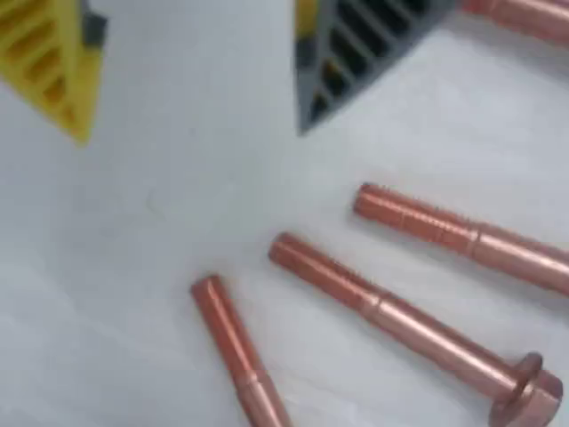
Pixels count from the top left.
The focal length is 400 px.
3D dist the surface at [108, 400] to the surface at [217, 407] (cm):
5
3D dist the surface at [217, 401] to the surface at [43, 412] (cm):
8
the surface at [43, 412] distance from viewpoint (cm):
18
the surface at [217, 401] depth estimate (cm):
18
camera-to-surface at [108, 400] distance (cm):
18
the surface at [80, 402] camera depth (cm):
18
